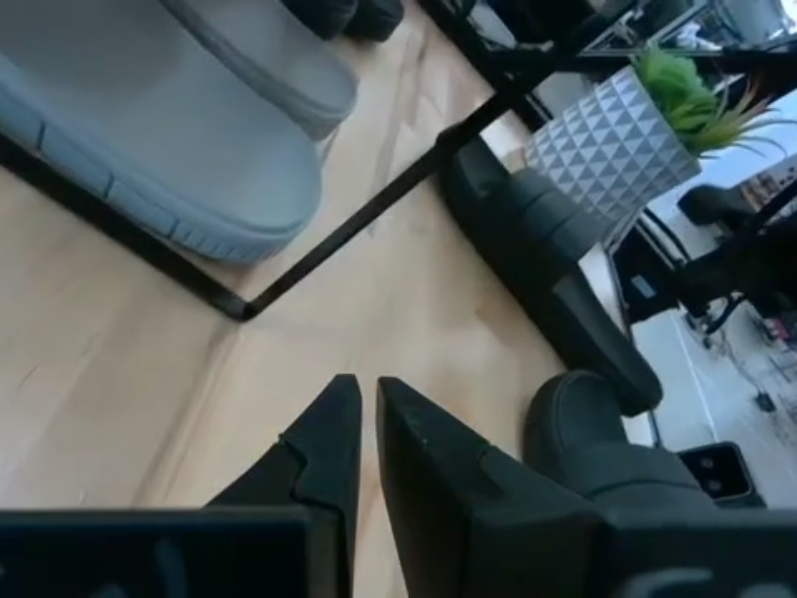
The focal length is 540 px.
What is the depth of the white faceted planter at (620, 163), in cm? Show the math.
Actual size ~ 11.8 cm
Edges: (572, 107), (652, 200)
Size in pixels = sqrt((652 - 572)**2 + (200 - 107)**2) = 123 px
Distance from the camera = focal length * actual size / size in pixels = 540 * 11.8 / 123 = 51.8 cm
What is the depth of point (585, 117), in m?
0.507
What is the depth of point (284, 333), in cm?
20.3
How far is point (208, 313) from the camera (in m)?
0.185
